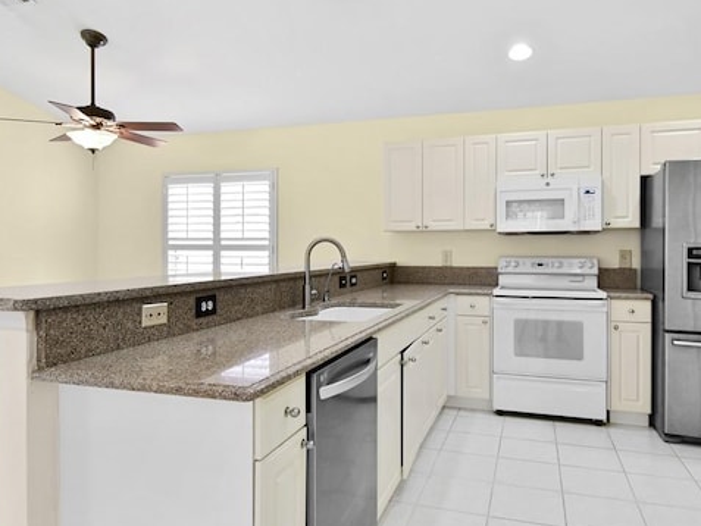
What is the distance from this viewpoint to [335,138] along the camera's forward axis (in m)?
4.75

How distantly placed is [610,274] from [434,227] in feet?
4.77

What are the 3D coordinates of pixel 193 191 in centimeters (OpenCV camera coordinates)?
(-168, -76, 531)

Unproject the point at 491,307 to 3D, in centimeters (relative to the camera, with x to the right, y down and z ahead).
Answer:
(104, 33, 357)

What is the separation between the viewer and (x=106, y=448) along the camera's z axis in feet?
4.04

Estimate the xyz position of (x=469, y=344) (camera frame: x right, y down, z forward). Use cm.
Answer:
(90, 61, 363)

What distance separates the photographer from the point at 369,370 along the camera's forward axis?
1.72 metres

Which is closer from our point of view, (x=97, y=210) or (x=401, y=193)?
(x=401, y=193)

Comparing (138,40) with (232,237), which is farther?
(232,237)

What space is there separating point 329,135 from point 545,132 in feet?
6.61

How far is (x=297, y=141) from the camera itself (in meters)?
4.90

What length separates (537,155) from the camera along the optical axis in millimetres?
3703

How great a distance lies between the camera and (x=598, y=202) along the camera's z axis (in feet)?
11.4

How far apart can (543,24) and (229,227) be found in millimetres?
3437

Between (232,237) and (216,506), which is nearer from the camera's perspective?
(216,506)

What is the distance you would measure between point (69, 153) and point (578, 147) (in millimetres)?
5012

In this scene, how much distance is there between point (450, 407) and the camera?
12.3ft

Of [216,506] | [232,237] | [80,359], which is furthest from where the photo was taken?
[232,237]

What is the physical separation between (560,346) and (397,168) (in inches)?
74.9

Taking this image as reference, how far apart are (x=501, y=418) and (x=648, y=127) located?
234 centimetres

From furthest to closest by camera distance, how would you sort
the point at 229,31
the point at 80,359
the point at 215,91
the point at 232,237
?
the point at 232,237, the point at 215,91, the point at 229,31, the point at 80,359

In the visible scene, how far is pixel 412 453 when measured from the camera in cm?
246

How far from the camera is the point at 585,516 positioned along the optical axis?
214 centimetres
